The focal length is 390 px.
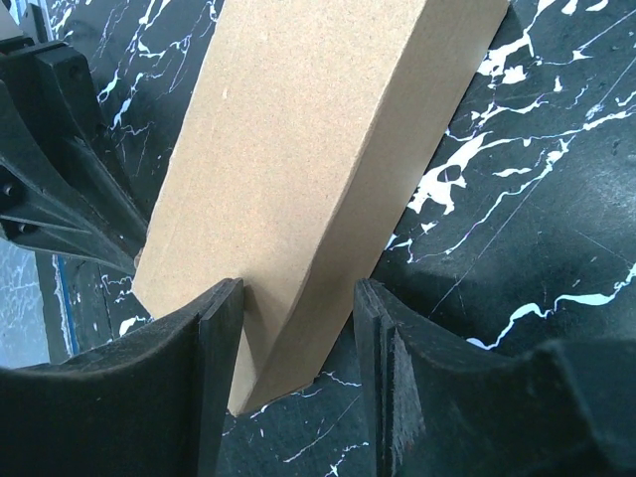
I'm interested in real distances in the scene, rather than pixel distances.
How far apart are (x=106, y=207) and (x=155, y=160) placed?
61 mm

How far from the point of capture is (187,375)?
8.9 centimetres

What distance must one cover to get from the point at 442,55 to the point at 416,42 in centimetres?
1.7

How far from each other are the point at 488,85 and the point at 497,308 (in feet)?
0.276

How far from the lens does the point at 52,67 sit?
193mm

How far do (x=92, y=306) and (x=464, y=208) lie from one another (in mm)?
322

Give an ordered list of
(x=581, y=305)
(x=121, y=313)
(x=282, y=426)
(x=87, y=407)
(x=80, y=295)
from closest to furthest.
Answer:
1. (x=87, y=407)
2. (x=581, y=305)
3. (x=282, y=426)
4. (x=121, y=313)
5. (x=80, y=295)

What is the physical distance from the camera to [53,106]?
208 millimetres

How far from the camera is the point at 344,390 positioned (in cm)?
18.1

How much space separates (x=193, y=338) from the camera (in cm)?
9.5

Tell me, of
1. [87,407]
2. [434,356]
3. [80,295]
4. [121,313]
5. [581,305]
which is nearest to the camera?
[87,407]

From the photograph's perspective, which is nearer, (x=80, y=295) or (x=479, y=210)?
(x=479, y=210)

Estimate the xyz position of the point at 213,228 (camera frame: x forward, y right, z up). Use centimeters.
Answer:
(16.0, -4.3, 0.6)

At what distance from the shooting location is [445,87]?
0.139 metres

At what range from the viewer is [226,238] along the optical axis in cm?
15.5

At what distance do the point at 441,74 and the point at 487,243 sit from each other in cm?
6.3

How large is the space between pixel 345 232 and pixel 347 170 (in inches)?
0.95

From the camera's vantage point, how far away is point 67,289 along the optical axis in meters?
0.368

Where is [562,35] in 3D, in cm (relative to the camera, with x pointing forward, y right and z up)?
(13.4, 8.5, 7.2)

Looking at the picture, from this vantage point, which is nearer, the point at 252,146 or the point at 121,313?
the point at 252,146

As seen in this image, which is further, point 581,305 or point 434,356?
point 581,305

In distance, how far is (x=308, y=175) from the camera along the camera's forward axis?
0.133 m

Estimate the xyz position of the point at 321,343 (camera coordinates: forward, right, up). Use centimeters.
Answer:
(17.2, 0.1, -4.4)
